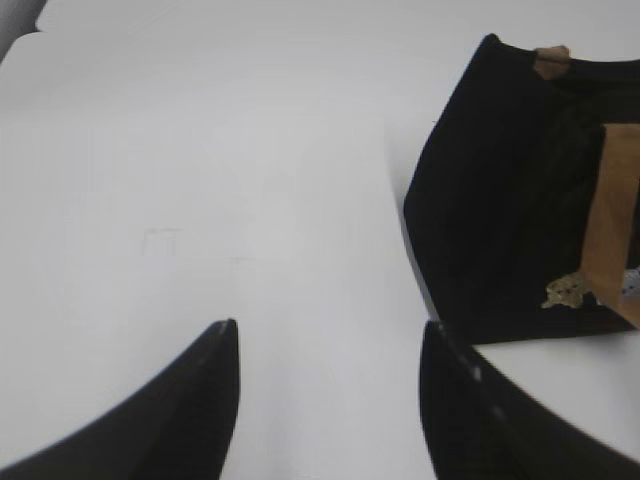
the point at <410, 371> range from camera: 26.6 centimeters.
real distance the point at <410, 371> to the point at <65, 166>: 26.9 centimeters.
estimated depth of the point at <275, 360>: 26.6 centimeters.
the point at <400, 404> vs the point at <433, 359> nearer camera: The point at <433, 359>.
